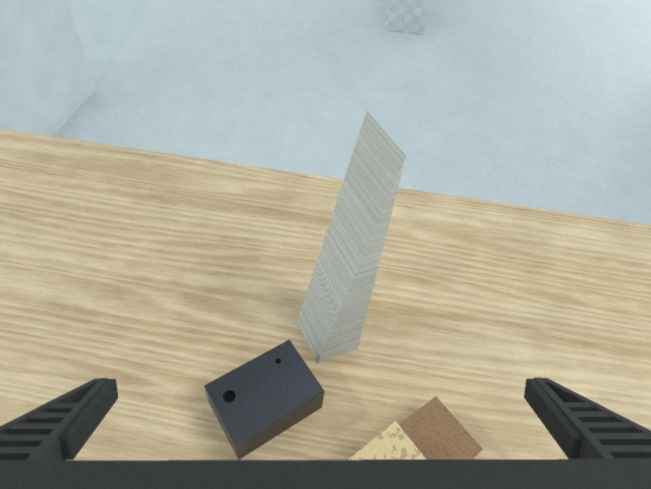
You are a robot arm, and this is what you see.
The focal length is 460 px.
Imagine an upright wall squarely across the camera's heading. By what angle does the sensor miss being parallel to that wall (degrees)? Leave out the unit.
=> 48
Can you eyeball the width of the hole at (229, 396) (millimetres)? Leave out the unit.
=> 9
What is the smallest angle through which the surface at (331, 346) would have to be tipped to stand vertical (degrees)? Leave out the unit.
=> 0
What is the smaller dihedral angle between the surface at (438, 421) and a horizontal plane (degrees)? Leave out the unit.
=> 0
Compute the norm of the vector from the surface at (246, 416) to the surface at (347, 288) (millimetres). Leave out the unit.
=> 111
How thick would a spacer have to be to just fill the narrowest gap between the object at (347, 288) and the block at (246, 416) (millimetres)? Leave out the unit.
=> 16
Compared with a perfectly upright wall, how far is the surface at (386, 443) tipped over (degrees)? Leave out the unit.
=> 81
